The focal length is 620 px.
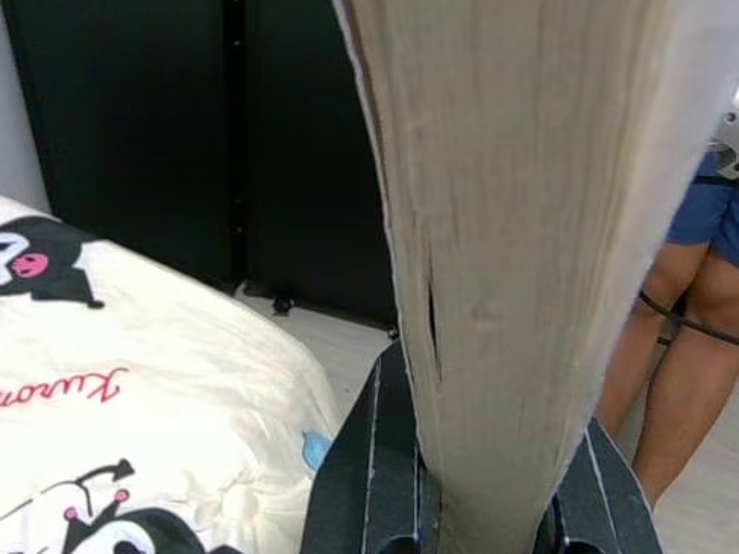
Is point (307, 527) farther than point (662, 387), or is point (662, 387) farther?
point (662, 387)

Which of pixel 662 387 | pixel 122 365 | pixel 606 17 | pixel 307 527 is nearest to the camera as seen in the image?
pixel 606 17

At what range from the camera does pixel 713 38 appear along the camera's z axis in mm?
47

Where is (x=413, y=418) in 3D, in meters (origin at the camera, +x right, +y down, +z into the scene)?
(0.006, 0.018, 0.077)

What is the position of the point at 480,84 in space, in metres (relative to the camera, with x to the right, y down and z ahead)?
(0.009, -0.016, 0.049)

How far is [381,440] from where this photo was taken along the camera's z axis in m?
0.074

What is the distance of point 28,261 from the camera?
2.174 ft

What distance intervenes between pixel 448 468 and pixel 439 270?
0.025 meters

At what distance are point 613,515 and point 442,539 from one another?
22 millimetres

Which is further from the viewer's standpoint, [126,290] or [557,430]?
[126,290]

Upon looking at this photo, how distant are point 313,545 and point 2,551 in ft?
1.564

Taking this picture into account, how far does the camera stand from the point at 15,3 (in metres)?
1.067

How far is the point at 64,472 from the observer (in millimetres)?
498

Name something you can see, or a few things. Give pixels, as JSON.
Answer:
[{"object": "page block", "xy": [531, 198]}]

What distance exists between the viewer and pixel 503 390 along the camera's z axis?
5.9 cm

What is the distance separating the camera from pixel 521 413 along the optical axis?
0.199 ft

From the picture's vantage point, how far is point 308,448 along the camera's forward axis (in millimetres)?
558
